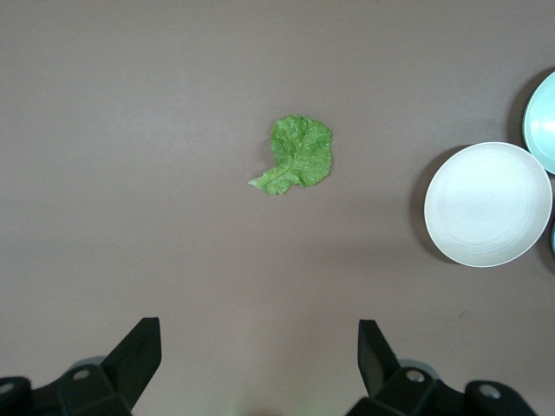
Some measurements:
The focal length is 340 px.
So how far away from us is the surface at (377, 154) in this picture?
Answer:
0.610 meters
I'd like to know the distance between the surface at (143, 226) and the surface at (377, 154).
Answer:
0.457 meters
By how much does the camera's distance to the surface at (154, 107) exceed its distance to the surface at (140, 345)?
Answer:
0.474 meters
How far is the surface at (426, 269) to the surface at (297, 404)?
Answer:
0.382 meters
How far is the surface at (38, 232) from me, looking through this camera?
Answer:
0.642 meters
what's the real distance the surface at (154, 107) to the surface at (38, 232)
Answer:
0.333 meters
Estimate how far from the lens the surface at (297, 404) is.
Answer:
0.690 meters
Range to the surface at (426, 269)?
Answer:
0.641 meters
